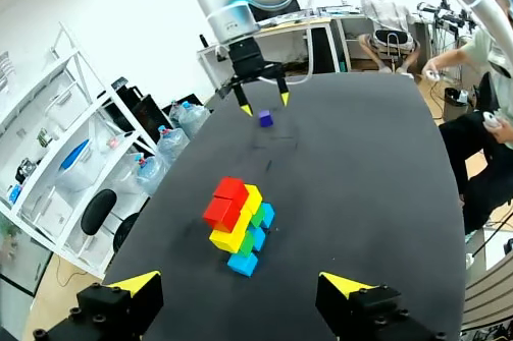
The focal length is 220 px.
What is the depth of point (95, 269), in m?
1.335
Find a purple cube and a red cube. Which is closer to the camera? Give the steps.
Purple cube: at (265, 116), depth ≈ 51.1 cm
Red cube: at (222, 212), depth ≈ 25.2 cm
Depths: 25.2 < 51.1
Answer: red cube
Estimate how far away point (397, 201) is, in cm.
27.8
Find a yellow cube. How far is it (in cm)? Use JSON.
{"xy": [229, 242], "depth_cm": 26.0}
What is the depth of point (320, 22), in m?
1.504
